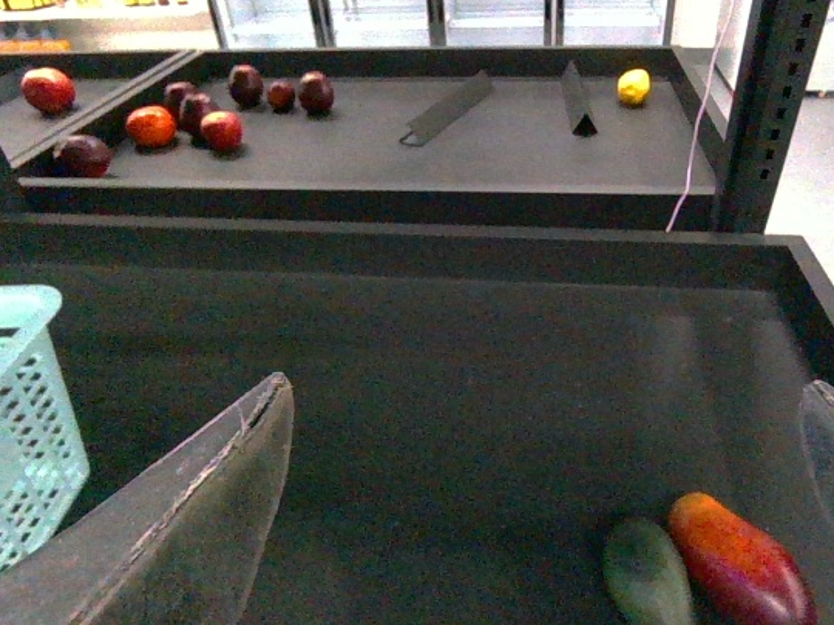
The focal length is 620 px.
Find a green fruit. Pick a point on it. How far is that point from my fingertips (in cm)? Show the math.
Where the fingertips would meet: at (542, 400), depth ~ 10.0 cm
Green fruit: at (643, 564), depth ~ 44.0 cm
Forward = object depth - fingertip depth = 44.0 - 10.0 = 34.0 cm
Right of the fingertips ~ 9.9 cm
Down from the fingertips ~ 19.5 cm
Total distance = sqrt(forward**2 + right**2 + down**2) = sqrt(34.0**2 + 9.9**2 + 19.5**2) = 40.4 cm
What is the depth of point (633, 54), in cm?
147.6
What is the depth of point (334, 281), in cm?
82.3
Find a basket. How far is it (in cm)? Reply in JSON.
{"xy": [42, 454], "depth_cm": 49.8}
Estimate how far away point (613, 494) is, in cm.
54.2
